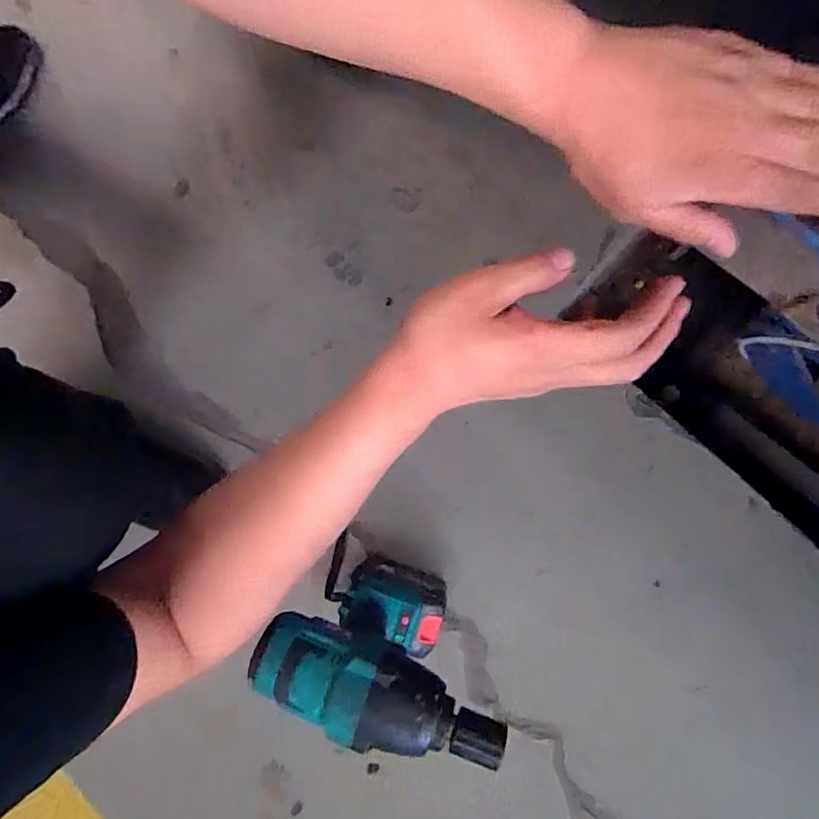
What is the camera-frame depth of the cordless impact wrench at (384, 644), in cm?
48.8
